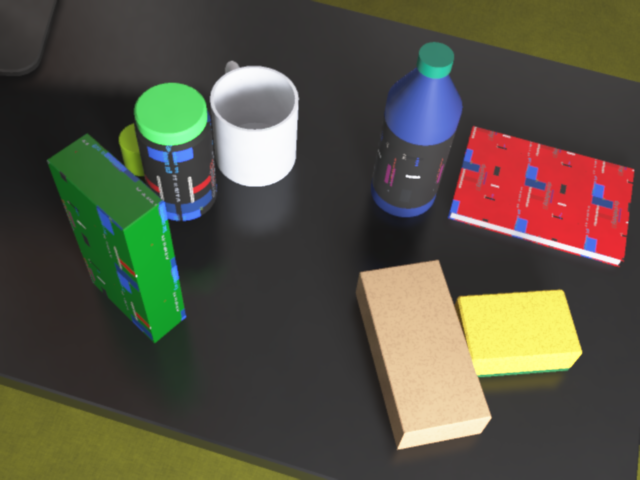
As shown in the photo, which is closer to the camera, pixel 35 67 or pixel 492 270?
pixel 492 270

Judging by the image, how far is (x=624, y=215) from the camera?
2.714ft

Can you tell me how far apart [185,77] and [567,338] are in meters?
0.504

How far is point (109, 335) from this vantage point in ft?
2.412

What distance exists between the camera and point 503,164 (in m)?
0.854

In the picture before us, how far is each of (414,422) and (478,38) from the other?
1.500 metres

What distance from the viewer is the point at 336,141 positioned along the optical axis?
0.873 meters

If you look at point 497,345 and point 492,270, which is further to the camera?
point 492,270

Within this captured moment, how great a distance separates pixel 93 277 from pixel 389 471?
0.323 meters

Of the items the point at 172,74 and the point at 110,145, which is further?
the point at 172,74

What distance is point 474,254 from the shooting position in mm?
805

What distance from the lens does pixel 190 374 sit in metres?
0.719

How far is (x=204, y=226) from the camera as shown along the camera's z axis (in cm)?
80.5

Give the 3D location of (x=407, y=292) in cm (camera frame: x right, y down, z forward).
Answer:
(8.0, 4.8, 73.0)

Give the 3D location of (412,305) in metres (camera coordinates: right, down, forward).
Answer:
(0.084, 0.059, 0.723)

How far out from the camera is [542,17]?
6.667 ft

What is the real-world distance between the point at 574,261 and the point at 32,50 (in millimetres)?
638
